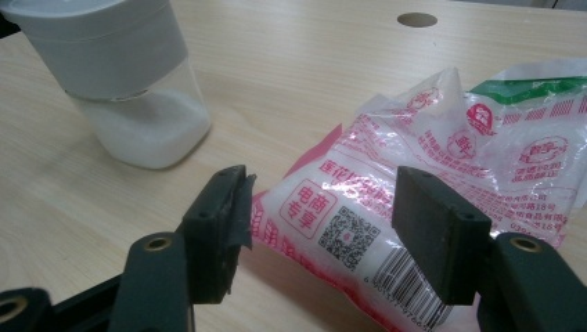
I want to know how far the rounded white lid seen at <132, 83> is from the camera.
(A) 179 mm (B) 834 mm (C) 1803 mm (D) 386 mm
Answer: A
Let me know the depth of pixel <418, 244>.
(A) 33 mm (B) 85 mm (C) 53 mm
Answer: B
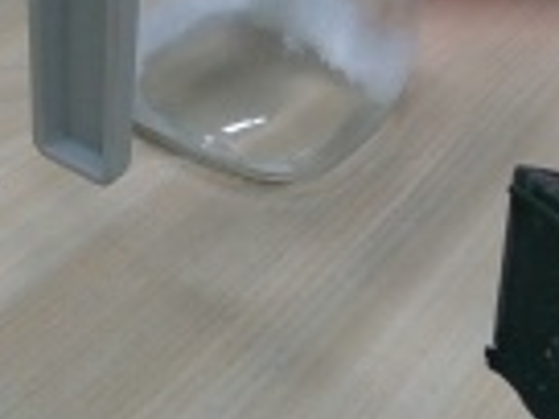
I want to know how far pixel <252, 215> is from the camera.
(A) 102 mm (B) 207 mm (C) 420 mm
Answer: B
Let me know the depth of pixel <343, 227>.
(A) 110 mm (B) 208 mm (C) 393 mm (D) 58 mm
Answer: B
